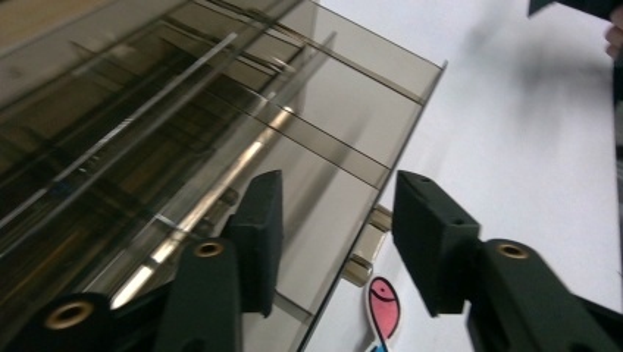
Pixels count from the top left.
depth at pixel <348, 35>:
19 centimetres
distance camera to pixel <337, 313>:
19 centimetres
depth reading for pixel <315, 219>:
22 centimetres
